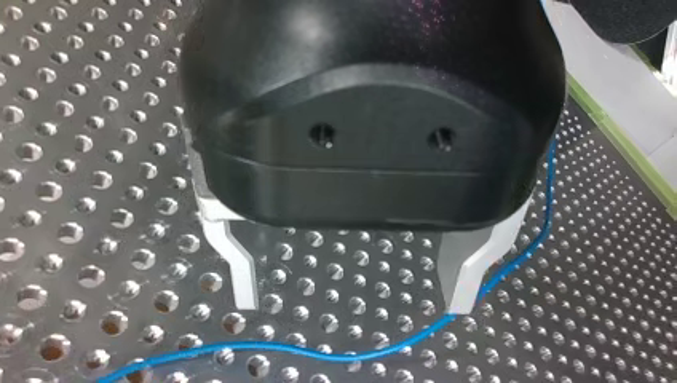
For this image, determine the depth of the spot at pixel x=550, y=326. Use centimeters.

30.7 cm

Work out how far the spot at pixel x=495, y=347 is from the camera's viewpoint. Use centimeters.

26.7 cm

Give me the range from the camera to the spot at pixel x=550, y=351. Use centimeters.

29.3 cm

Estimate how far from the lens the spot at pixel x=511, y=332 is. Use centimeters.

28.0 cm

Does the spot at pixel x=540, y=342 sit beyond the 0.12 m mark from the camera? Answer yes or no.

yes

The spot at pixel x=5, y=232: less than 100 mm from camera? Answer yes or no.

no

